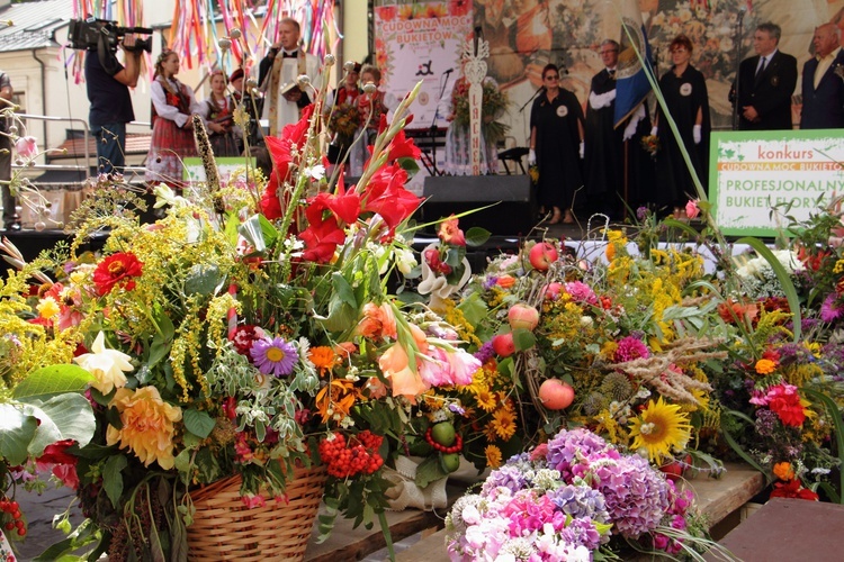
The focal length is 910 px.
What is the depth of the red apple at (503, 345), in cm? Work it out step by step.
Edge pixels: (503, 333), (503, 357)
Actual size ≈ 4.2 cm
Size in pixels = 357 - 333 = 24 px
Distance from the camera = focal length · actual size / size in pixels = 910 · 4.2 / 24 = 159.2 cm
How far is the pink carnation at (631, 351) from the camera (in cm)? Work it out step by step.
Edge pixels: (614, 352), (649, 352)
Actual size ≈ 6.6 cm
Size in pixels = 649 - 614 = 35 px
Distance from the camera = focal length · actual size / size in pixels = 910 · 6.6 / 35 = 171.6 cm
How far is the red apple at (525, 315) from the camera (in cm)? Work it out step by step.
Edge pixels: (507, 317), (539, 317)
Actual size ≈ 5.7 cm
Size in pixels = 539 - 507 = 32 px
Distance from the camera = focal length · actual size / size in pixels = 910 · 5.7 / 32 = 162.1 cm
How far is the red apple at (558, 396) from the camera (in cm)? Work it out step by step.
Edge pixels: (538, 394), (574, 394)
Actual size ≈ 6.5 cm
Size in pixels = 574 - 538 = 36 px
Distance from the camera = focal length · actual size / size in pixels = 910 · 6.5 / 36 = 164.3 cm
